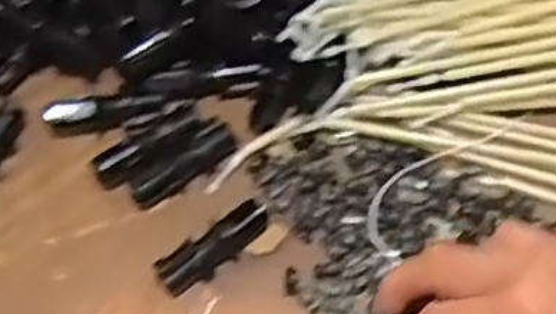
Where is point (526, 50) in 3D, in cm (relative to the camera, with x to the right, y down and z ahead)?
(14.2, -6.0, 47.7)

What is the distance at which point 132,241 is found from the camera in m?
0.47

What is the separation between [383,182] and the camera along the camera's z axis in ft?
1.55

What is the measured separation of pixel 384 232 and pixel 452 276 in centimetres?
10.1

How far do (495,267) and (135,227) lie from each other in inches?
8.24

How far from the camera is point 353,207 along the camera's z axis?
1.519 feet

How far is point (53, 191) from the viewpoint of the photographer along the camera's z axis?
48.3 cm

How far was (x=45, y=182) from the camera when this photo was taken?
485mm

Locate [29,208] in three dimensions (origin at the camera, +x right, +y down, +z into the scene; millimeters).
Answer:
(-141, 29, 479)

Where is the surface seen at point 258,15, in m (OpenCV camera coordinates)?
(-0.011, -0.082, 0.489)

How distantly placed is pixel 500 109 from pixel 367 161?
82 millimetres

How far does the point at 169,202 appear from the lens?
475 millimetres

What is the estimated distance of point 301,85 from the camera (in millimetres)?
483

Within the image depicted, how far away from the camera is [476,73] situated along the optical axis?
1.563ft

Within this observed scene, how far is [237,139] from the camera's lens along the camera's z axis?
48.9 centimetres

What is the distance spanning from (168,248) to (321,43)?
14.7 centimetres

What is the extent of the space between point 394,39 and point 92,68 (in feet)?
0.59

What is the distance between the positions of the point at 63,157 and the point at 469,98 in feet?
0.77
